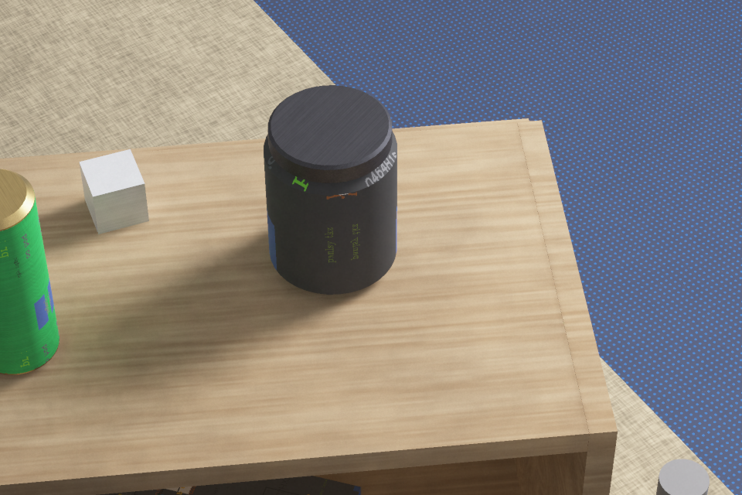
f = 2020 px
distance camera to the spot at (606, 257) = 9.5 feet
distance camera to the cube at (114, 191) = 4.3 feet
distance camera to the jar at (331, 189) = 4.0 feet
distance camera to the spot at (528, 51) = 10.5 feet
